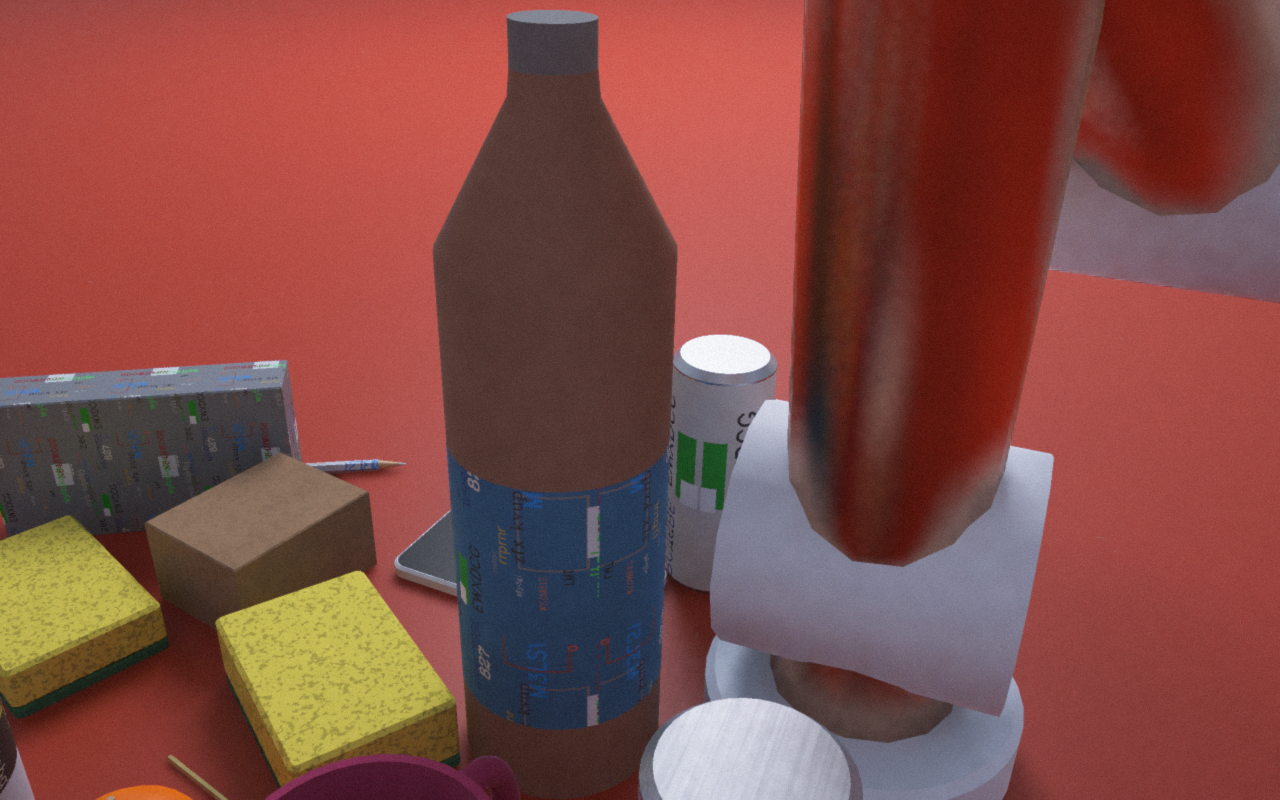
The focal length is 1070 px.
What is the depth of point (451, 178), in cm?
126.1
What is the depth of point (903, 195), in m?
0.300
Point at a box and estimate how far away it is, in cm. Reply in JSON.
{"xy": [260, 538], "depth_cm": 53.4}
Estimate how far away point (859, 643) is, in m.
0.407
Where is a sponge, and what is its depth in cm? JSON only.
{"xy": [334, 680], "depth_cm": 46.3}
